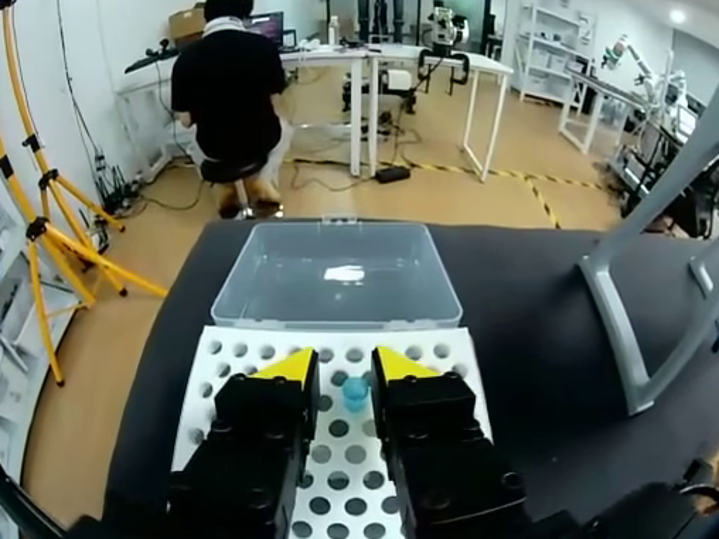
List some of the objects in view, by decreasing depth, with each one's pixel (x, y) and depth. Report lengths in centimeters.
cardboard box: [187, 24], 183.9 cm
computer monitor: [268, 24], 138.1 cm
white desk: [378, 53], 127.3 cm
white desk: [324, 55], 124.7 cm
clear plastic container: [334, 275], 22.8 cm

